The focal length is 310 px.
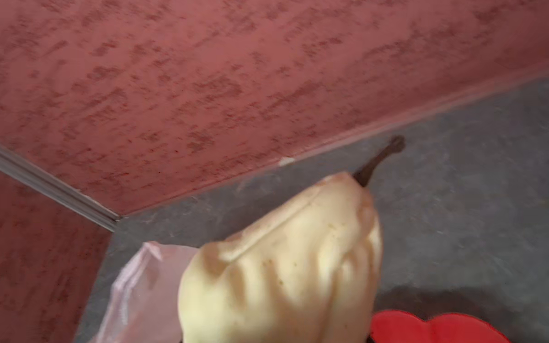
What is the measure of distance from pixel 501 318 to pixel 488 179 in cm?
17.5

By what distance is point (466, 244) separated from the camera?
401 mm

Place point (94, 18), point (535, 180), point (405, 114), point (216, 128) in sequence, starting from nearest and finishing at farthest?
point (535, 180) → point (94, 18) → point (405, 114) → point (216, 128)

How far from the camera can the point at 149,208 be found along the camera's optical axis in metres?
0.826

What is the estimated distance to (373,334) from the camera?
0.361 metres

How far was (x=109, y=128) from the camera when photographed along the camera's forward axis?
2.092 feet

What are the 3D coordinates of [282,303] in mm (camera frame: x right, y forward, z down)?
(2, 76, 31)

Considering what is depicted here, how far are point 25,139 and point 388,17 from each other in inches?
29.99

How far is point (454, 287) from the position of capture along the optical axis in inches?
15.00

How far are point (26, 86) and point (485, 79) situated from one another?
31.50 inches

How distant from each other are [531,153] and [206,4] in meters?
0.485

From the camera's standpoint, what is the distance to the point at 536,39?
0.463 m

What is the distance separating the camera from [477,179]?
44.2cm

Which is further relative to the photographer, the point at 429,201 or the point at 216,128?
the point at 216,128

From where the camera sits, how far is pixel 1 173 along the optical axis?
69.8 cm

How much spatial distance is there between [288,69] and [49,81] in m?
0.429

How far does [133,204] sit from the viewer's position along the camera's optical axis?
33.93 inches

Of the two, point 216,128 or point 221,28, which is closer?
point 221,28

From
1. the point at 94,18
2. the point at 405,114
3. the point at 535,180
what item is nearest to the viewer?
the point at 535,180

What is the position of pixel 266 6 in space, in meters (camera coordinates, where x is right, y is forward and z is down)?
(-0.012, 0.439, -0.213)

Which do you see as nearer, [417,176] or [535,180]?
[535,180]

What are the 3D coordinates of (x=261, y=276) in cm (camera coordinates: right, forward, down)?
(-0.4, 7.8, 2.5)
